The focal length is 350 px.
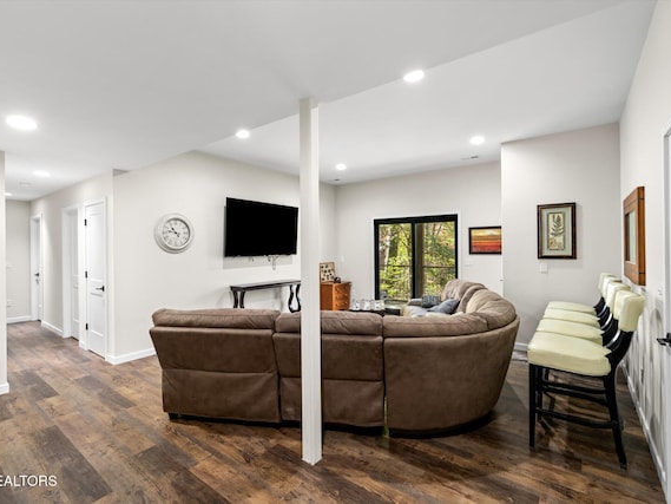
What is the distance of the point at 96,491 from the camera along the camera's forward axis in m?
2.00

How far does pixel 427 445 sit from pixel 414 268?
4.53 meters

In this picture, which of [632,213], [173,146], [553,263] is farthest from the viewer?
[553,263]

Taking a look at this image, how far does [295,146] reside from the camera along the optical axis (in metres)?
4.73

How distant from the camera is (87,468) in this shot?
2214mm

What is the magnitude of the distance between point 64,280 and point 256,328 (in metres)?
4.82

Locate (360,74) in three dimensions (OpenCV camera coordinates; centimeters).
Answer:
(14, -104, 208)

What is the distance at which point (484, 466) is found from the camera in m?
2.20

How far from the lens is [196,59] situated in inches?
74.4

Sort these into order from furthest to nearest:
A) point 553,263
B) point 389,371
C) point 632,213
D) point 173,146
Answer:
point 553,263 → point 173,146 → point 632,213 → point 389,371

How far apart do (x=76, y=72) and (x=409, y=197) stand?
18.0 feet

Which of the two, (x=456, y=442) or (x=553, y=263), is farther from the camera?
(x=553, y=263)

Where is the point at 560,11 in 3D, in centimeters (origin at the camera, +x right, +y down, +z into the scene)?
(96, -103, 152)

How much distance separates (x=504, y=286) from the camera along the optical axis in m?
4.71

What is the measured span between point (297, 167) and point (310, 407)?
4.34 metres

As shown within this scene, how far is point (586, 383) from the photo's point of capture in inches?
138

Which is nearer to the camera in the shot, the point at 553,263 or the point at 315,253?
the point at 315,253

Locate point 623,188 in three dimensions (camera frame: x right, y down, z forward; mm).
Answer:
(2990, -663, 3738)

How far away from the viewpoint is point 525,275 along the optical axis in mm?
4561

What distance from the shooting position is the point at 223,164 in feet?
17.4

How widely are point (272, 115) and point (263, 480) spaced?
8.19 ft

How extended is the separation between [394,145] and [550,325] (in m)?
2.83

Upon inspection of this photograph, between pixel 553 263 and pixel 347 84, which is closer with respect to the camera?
pixel 347 84
